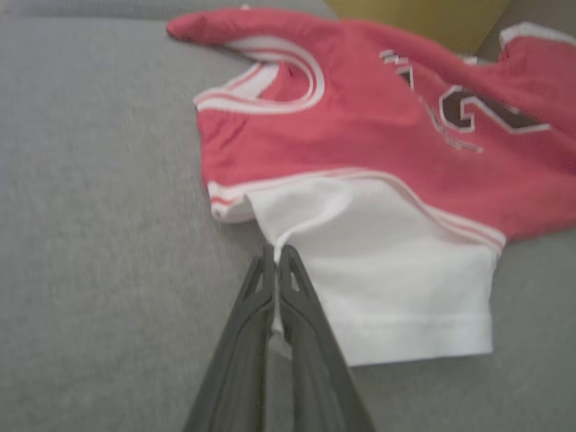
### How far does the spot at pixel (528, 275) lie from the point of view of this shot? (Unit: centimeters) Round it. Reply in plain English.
That's 17 cm.

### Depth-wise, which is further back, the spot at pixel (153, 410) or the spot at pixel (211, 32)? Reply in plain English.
I'd go with the spot at pixel (211, 32).

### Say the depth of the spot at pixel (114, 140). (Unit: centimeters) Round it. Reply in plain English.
It's roughly 14 cm from the lens.

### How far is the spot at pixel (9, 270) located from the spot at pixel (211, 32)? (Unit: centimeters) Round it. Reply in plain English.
~22 cm

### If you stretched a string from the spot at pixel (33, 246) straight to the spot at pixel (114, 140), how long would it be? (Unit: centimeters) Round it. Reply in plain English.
~7 cm

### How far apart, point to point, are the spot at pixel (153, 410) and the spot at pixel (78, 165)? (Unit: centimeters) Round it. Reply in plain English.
Approximately 11 cm.

